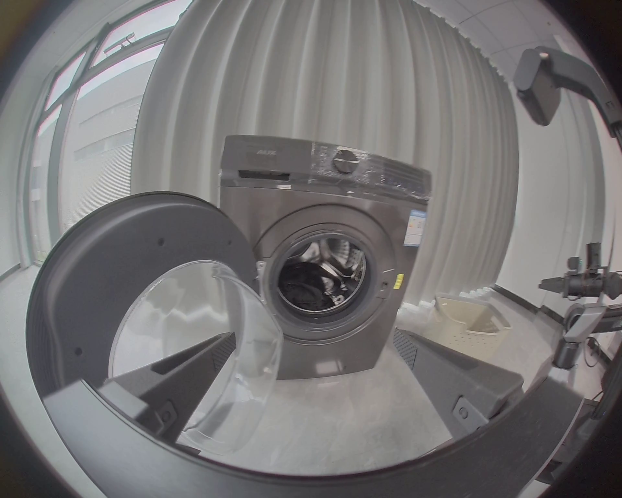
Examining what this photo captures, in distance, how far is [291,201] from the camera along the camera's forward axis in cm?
38.7

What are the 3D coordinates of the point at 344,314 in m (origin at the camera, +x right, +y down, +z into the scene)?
(0.115, 0.221, 0.535)

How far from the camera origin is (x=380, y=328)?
562mm

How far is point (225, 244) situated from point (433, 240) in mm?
1260

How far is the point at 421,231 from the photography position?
1.525 ft

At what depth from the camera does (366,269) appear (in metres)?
0.509

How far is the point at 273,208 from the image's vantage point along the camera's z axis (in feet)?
1.270

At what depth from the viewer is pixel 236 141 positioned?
1.078 ft

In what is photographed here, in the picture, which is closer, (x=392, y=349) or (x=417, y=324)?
(x=392, y=349)

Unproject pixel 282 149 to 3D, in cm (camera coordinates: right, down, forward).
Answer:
(-6.3, -22.6, 34.7)

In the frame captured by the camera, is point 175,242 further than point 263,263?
No

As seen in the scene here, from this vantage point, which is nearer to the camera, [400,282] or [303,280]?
[400,282]

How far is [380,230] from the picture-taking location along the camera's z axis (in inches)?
17.56

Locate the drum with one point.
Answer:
(338,252)

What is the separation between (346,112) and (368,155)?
1.832 ft

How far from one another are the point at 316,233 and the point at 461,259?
145.0 centimetres

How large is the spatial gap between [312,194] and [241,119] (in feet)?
2.049

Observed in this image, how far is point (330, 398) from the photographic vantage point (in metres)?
0.522
